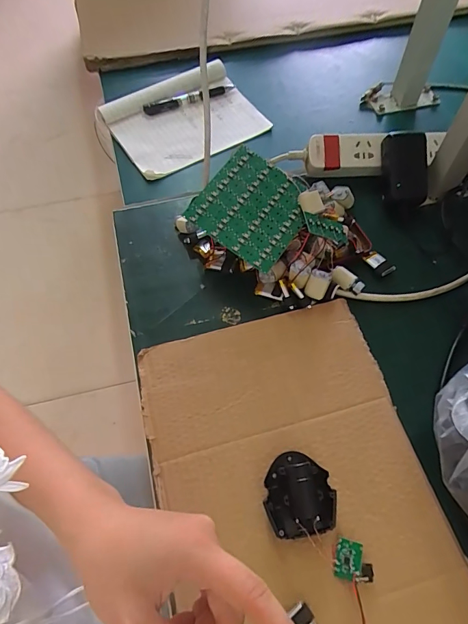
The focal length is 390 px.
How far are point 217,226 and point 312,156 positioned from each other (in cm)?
17.5

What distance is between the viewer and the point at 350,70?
0.641 meters

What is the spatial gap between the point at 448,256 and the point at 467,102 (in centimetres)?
15.4

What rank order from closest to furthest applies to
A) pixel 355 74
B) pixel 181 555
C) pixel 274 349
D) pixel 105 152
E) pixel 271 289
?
pixel 181 555 → pixel 274 349 → pixel 271 289 → pixel 355 74 → pixel 105 152

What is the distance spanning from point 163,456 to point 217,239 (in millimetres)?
208

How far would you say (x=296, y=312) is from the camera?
15.30 inches

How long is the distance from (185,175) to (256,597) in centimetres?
45.7

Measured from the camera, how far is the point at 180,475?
32.0 cm

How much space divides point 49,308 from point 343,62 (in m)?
1.158

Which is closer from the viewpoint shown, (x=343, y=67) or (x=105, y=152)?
(x=343, y=67)

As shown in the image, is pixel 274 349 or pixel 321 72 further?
pixel 321 72

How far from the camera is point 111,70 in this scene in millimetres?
626

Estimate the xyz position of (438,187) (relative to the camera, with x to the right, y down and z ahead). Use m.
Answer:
(0.243, -0.148, 0.458)

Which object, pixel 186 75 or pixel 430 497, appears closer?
pixel 430 497

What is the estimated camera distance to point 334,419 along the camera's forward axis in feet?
1.108

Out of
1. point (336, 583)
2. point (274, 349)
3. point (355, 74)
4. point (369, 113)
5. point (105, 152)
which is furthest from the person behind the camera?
point (105, 152)

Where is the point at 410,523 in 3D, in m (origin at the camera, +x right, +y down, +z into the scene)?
(0.136, 0.163, 0.297)

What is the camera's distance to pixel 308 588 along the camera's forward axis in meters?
0.280

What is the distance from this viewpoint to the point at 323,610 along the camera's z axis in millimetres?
273

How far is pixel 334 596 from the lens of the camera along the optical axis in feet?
0.906

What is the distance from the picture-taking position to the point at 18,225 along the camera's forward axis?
1515 millimetres

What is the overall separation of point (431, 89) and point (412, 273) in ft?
1.148

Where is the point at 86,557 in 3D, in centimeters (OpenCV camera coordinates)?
(-8.6, 14.3, 22.4)
